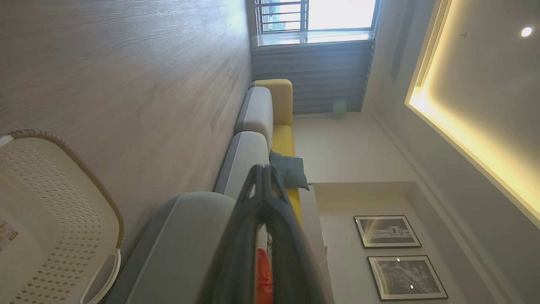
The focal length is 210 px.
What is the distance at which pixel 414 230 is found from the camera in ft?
7.39

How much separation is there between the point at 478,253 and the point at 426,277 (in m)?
0.51

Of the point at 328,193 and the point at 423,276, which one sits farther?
the point at 328,193

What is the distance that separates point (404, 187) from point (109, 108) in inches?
115.12

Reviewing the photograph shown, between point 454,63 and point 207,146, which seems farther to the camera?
point 454,63

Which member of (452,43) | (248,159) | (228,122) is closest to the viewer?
(248,159)

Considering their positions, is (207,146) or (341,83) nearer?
(207,146)

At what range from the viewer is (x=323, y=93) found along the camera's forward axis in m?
3.69

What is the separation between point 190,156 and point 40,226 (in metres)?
0.73

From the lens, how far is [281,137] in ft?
9.04

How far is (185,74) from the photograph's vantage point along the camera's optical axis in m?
1.05

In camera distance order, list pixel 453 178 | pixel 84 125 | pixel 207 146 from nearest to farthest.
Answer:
1. pixel 84 125
2. pixel 207 146
3. pixel 453 178

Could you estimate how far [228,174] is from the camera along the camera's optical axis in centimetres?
143.6

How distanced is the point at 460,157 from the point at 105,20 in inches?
116.32

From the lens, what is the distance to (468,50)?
89.43 inches

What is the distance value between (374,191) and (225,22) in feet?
8.16

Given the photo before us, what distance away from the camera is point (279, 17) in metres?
3.19

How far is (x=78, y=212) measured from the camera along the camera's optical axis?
40.8cm

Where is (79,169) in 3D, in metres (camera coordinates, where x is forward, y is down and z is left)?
(0.349, 0.040, 0.331)

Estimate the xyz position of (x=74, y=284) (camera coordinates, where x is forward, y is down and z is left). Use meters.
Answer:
(0.359, 0.256, 0.359)

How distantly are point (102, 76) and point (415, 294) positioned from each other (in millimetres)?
2605

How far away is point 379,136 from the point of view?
3230 mm

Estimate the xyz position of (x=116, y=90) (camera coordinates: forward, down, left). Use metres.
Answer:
(0.607, -0.166, 0.454)
